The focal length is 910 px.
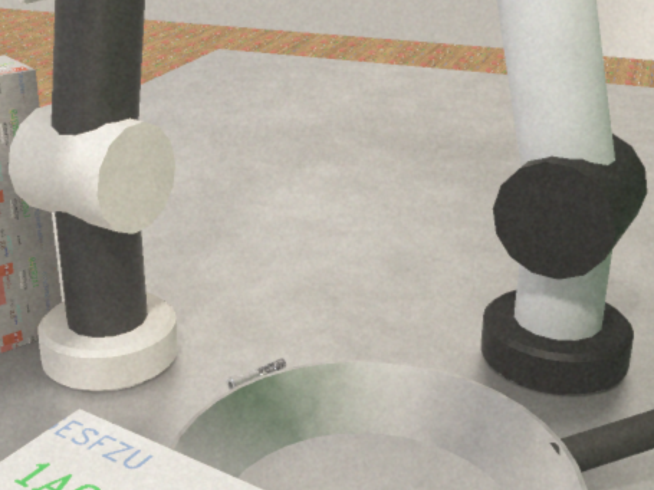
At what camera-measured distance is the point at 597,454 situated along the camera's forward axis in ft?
1.788

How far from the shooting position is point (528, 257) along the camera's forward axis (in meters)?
0.648

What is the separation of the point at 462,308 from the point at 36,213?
363 millimetres

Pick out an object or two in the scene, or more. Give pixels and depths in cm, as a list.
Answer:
- pan (433,480): 57.9 cm

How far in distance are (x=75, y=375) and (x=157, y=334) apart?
2.58 inches

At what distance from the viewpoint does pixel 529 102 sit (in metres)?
0.622

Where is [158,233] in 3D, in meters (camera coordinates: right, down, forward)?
(-0.173, -0.012, 0.930)

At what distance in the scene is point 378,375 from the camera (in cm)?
62.6

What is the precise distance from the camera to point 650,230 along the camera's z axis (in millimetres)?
949

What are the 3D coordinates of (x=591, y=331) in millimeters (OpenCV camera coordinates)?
(196, 64, 679)

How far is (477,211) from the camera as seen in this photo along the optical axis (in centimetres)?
99.1

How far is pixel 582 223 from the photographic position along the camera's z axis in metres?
0.618

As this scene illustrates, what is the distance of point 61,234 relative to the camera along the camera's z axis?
2.128ft
